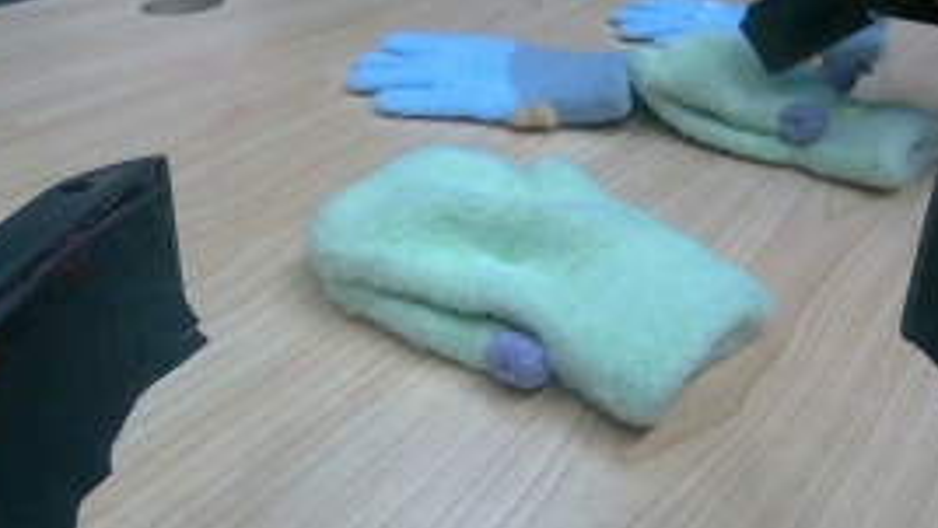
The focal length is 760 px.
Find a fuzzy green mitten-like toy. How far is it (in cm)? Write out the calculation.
Position in the image: (474, 250)
Edge pixels: (356, 186), (709, 363)
Apparent size = √((709 − 356)² + (363 − 186)²) = 395 px
Physical size ≈ 10.3 cm
Distance = focal length × physical size / apparent size = 760 × 10.3 / 395 = 19.8 cm
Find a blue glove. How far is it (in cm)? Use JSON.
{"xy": [439, 75], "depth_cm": 33.0}
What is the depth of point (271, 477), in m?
0.16
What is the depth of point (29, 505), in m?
0.07
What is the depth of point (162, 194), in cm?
9.0
